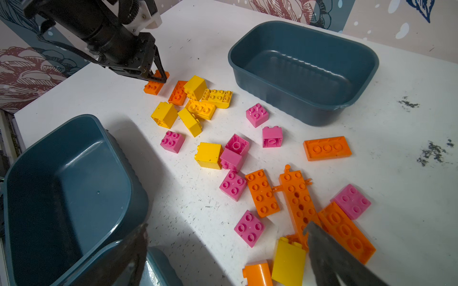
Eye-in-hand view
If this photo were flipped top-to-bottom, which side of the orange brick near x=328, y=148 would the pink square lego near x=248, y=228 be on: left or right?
left
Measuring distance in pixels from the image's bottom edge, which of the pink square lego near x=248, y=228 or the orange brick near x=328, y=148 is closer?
the pink square lego
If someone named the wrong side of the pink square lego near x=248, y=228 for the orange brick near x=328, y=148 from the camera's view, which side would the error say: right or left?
left
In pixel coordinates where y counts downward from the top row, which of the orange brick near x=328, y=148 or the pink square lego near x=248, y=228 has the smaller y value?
the orange brick
